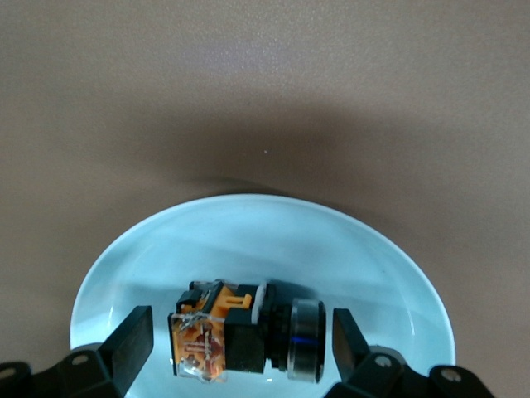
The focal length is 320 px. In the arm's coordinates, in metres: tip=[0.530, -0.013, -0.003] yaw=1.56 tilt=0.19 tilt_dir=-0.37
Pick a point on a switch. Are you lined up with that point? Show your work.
Switch: pixel (244, 330)
Going straight down, the gripper lands at: (245, 317)
Gap right in the picture ≈ 0.003 m
Gap up in the picture ≈ 0.015 m (as if seen from straight overhead; perspective puts the point's pixel below the landing spot)
Picture right, in the arm's axes = (cos(yaw), sin(yaw)) = (cos(1.56), sin(1.56)) = (0.011, 1.000)
Picture up, in the arm's axes = (-sin(yaw), cos(yaw)) = (-1.000, 0.011)
Move = gap right × picture right + gap up × picture up = 0.003 × (0.011, 1.000) + 0.015 × (-1.000, 0.011) = (-0.015, 0.003) m
New position = tip + move = (0.530, -0.013) + (-0.015, 0.003) = (0.515, -0.010) m
Length of the move = √((-0.015)² + 0.003²) = 0.015 m
Lined up (within 0.02 m)? 0.015 < 0.02, so yes
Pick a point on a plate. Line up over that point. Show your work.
Plate: pixel (248, 240)
Going straight down, the gripper lands at: (245, 317)
Gap right in the picture ≈ 0.003 m
Gap up in the picture ≈ 0.045 m
Picture right, in the arm's axes = (cos(yaw), sin(yaw)) = (cos(1.56), sin(1.56)) = (0.011, 1.000)
Picture up, in the arm's axes = (-sin(yaw), cos(yaw)) = (-1.000, 0.011)
Move = gap right × picture right + gap up × picture up = 0.003 × (0.011, 1.000) + 0.045 × (-1.000, 0.011) = (-0.045, 0.003) m
New position = tip + move = (0.530, -0.013) + (-0.045, 0.003) = (0.485, -0.010) m
Length of the move = √((-0.045)² + 0.003²) = 0.045 m
Lined up already (within 0.02 m)? 0.045 ≥ 0.02, so no
